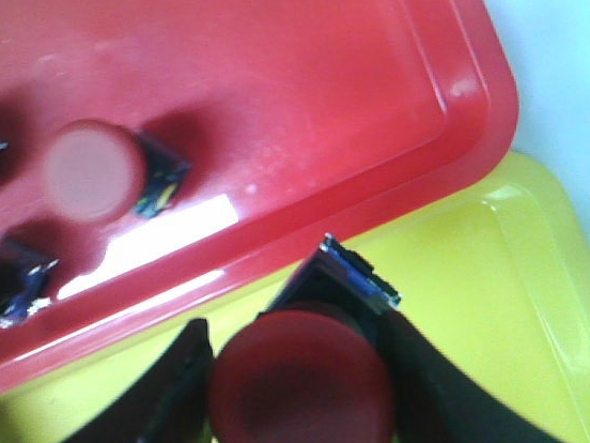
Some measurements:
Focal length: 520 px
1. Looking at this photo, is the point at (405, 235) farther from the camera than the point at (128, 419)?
yes
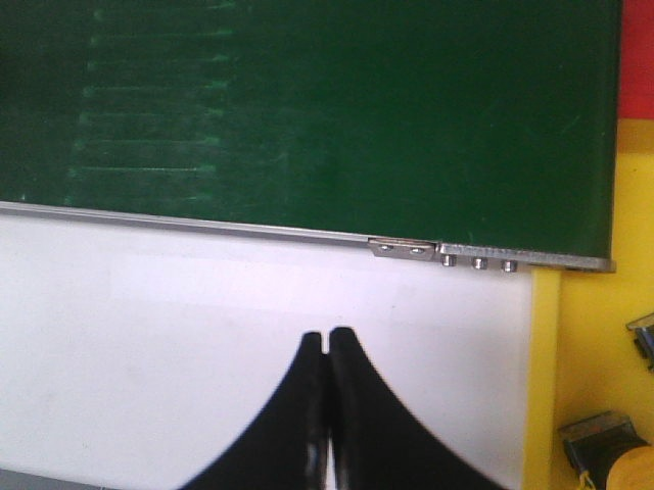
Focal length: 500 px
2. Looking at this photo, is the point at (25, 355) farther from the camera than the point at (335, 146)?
yes
